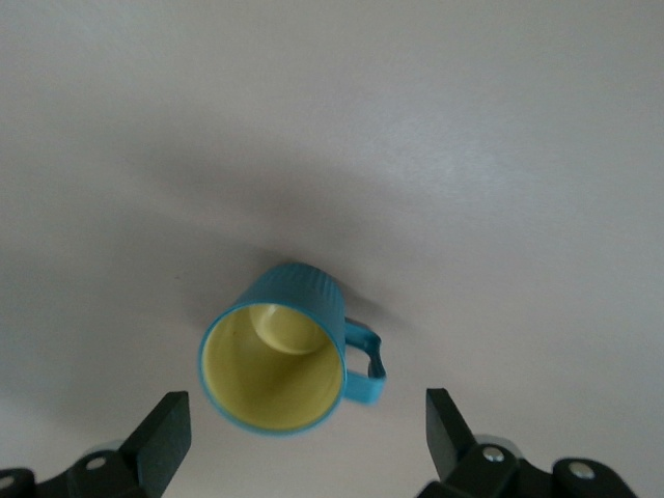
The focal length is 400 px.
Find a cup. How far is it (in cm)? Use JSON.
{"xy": [275, 359], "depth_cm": 29.7}
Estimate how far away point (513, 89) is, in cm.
26.2
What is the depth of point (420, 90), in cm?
26.5
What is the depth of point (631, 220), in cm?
27.6
